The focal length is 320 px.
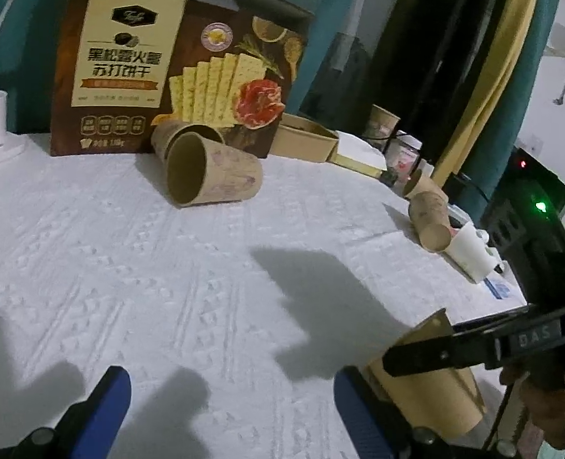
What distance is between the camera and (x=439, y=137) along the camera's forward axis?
3.598 feet

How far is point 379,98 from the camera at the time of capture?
4.099 feet

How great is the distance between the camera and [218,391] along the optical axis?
0.16 m

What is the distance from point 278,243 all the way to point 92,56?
0.30m

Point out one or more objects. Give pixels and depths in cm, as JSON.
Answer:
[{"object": "kraft box", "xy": [307, 140], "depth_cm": 56.6}, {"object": "cup", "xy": [432, 383], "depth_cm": 17.2}, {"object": "brown cracker box", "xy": [178, 72], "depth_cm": 35.1}]

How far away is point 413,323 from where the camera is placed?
299mm

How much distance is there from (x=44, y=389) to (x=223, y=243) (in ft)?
0.64

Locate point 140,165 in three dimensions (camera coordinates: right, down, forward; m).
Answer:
(-0.169, -0.084, 0.358)

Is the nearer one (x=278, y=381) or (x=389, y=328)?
(x=278, y=381)

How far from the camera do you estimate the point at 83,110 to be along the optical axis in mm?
306

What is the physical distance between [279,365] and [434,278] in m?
0.30

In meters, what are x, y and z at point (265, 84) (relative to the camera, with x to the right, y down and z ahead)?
(-0.017, -0.215, 0.436)

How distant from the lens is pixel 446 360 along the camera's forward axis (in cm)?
15.5

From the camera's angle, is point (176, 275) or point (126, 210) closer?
point (176, 275)

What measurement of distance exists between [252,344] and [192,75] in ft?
1.09

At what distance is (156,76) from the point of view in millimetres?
338

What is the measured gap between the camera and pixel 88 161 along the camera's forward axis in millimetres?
324

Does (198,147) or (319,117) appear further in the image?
(319,117)
